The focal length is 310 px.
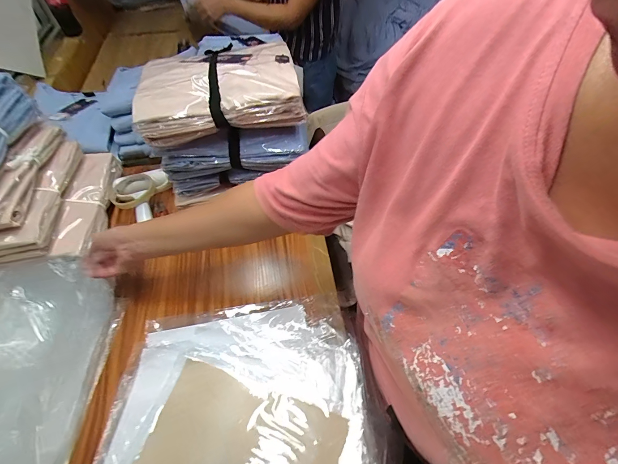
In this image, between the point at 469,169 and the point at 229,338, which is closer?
the point at 469,169

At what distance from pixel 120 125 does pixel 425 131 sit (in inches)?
28.32

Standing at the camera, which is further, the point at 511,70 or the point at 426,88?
the point at 426,88

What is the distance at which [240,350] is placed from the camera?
1.567 ft

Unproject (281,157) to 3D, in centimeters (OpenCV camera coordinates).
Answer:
(-4.7, -12.9, 53.8)

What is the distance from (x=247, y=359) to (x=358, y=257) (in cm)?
27.1

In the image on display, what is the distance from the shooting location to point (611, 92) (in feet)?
0.446

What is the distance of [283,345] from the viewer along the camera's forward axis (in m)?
0.479

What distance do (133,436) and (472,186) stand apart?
50.9cm

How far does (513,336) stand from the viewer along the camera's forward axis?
0.188m

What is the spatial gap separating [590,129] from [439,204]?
3.42 inches

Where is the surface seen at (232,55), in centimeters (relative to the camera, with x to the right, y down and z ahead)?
(-13.1, -30.2, 52.7)

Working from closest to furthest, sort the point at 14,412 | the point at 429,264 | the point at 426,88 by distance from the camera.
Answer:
1. the point at 426,88
2. the point at 429,264
3. the point at 14,412

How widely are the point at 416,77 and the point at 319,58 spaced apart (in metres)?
1.099

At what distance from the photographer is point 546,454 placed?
0.167 metres

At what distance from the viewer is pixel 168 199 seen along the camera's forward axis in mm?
666

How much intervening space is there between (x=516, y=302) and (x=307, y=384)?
0.337 meters

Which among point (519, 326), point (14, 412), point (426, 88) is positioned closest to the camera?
point (519, 326)

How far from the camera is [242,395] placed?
1.425 feet

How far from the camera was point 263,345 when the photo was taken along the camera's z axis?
48.0 cm

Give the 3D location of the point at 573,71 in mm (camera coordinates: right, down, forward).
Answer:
(126, -76, 146)

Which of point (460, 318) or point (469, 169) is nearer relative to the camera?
point (469, 169)

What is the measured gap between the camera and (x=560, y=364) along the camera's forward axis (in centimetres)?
16.1
